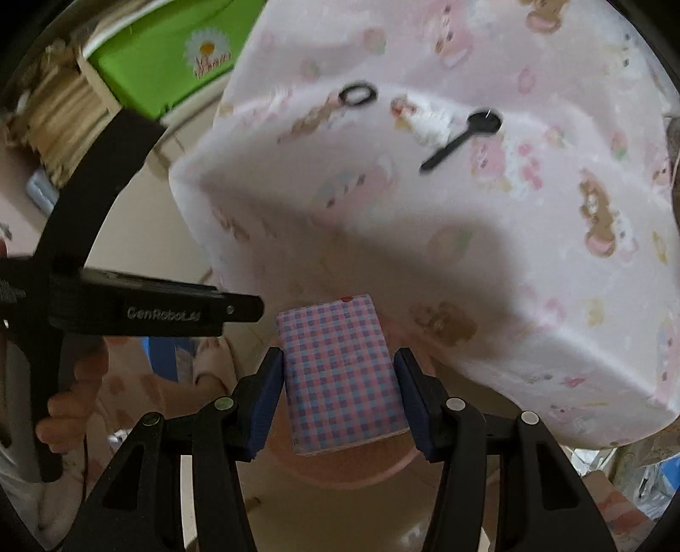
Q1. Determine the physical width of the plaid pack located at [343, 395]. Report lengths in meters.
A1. 0.050 m

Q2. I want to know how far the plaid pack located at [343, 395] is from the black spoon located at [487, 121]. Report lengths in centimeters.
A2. 23.2 cm

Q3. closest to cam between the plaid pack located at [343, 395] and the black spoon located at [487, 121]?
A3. the plaid pack

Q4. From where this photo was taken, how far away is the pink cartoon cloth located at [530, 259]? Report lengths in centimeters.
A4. 11.6 cm

